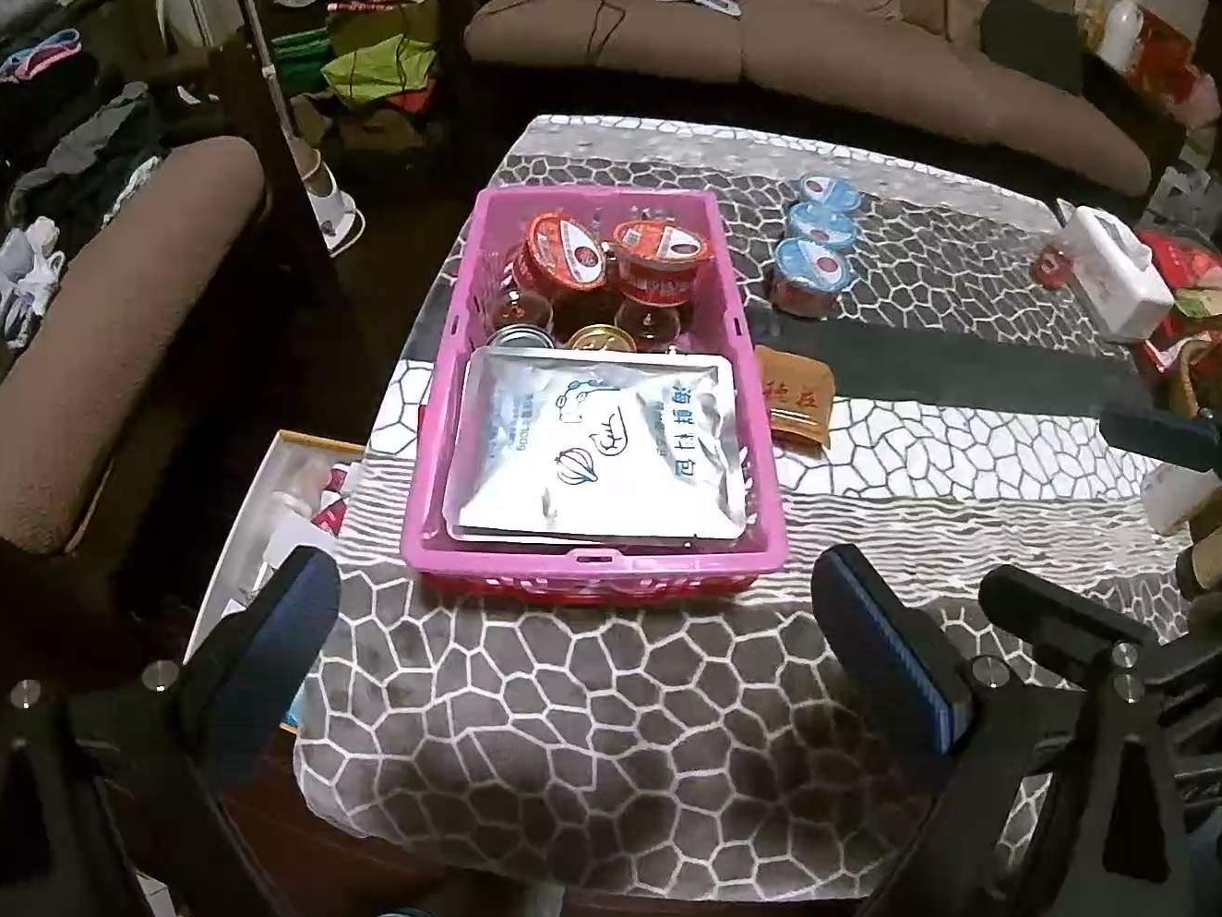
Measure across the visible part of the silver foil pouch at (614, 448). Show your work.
Real size ~ 16.5 cm
Opposite edges: (455, 443), (740, 452)
Size in the image = sqrt((740 - 455)**2 + (452 - 443)**2) = 285 px
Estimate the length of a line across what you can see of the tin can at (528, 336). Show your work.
Real size ~ 4.1 cm
Opposite edges: (491, 336), (550, 336)
Size in the image = 550 - 491 = 59 px
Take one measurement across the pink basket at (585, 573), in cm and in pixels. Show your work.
Real size ~ 19.9 cm
Opposite edges: (429, 394), (762, 394)
Size in the image = 762 - 429 = 333 px
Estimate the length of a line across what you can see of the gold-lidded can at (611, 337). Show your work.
Real size ~ 4.2 cm
Opposite edges: (573, 336), (632, 338)
Size in the image = sqrt((632 - 573)**2 + (338 - 336)**2) = 59 px
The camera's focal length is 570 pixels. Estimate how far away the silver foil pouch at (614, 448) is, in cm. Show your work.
Distance = focal length * real size / size in the image = 570 * 16.5 / 285 = 33.0 cm
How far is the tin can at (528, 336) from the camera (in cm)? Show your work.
Distance = focal length * real size / size in the image = 570 * 4.1 / 59 = 39.6 cm
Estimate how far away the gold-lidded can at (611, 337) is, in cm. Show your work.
Distance = focal length * real size / size in the image = 570 * 4.2 / 59 = 40.6 cm
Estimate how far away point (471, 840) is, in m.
0.25
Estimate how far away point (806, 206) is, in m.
0.53
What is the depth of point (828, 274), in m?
0.47
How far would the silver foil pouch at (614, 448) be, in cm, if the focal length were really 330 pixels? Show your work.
Distance = focal length * real size / size in the image = 330 * 16.5 / 285 = 19.1 cm
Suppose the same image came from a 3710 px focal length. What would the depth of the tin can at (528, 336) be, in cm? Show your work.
Distance = focal length * real size / size in the image = 3710 * 4.1 / 59 = 257.8 cm
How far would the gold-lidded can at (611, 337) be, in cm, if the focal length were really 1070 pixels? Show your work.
Distance = focal length * real size / size in the image = 1070 * 4.2 / 59 = 76.2 cm
